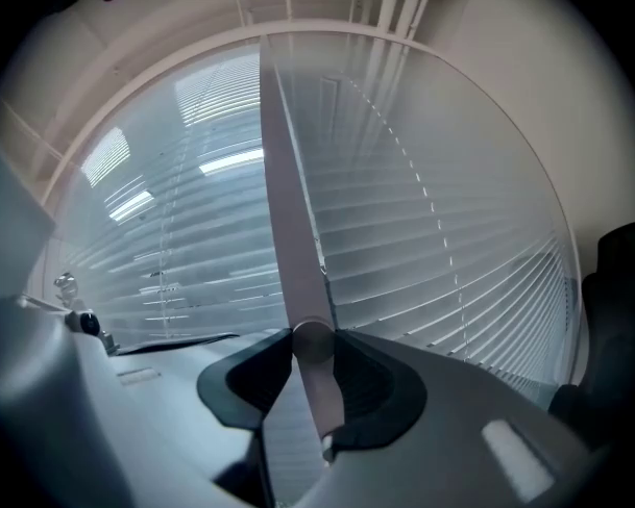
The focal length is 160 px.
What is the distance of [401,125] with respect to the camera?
8.14 inches

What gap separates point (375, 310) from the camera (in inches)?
5.62

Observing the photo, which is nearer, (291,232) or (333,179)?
(291,232)

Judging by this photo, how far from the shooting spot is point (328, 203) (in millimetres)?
164

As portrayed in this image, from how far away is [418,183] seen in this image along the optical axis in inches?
7.09

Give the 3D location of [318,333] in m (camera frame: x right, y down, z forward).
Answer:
(0.001, 0.053, 0.098)

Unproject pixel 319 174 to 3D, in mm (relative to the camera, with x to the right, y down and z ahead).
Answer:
(3, -93, 172)

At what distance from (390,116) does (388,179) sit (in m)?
0.158

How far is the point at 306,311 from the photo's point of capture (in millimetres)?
108

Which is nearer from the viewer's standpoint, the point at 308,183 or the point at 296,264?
the point at 296,264

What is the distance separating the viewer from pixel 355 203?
16.6cm

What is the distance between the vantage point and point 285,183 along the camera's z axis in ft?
0.406

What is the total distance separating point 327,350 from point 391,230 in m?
0.134

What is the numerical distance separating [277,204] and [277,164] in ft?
0.131

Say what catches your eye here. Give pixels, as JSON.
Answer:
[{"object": "wand", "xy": [315, 237]}]

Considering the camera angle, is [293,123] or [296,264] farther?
[293,123]

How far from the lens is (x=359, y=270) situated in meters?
0.150
